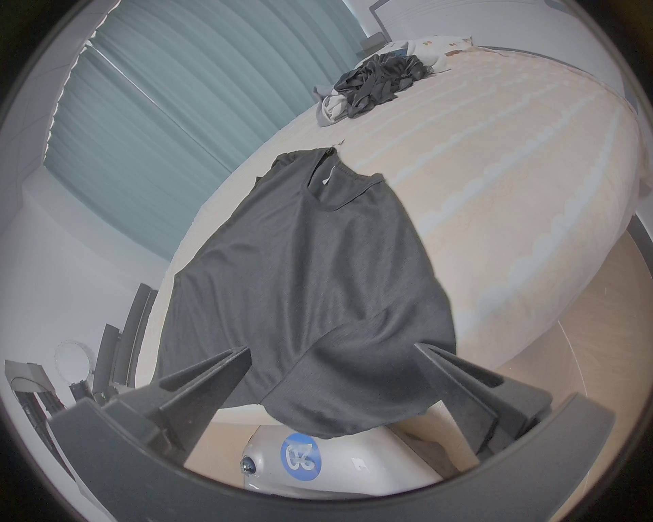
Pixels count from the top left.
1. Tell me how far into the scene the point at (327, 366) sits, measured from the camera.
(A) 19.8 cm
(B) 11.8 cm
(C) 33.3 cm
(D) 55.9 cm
(B)
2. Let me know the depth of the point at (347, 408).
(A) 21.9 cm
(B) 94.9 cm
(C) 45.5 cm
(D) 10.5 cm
(D)
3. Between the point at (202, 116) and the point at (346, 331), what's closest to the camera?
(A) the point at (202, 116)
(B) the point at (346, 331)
(B)
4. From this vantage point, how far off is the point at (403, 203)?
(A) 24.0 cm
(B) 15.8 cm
(B)
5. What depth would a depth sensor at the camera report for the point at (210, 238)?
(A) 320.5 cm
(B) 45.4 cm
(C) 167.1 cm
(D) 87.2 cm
(B)
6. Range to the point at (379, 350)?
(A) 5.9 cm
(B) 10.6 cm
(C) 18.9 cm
(B)
